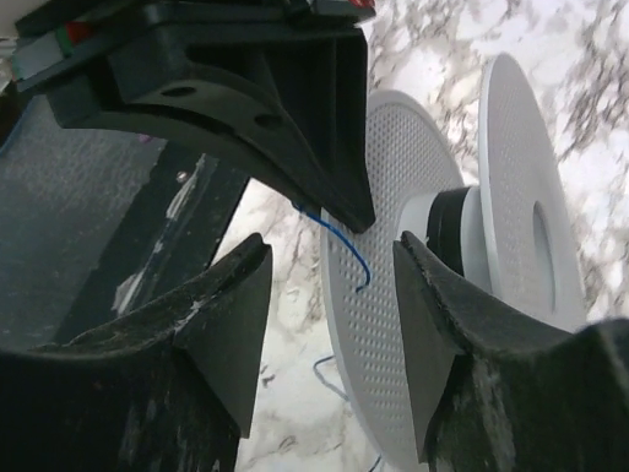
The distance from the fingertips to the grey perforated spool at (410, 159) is 4.8 inches.
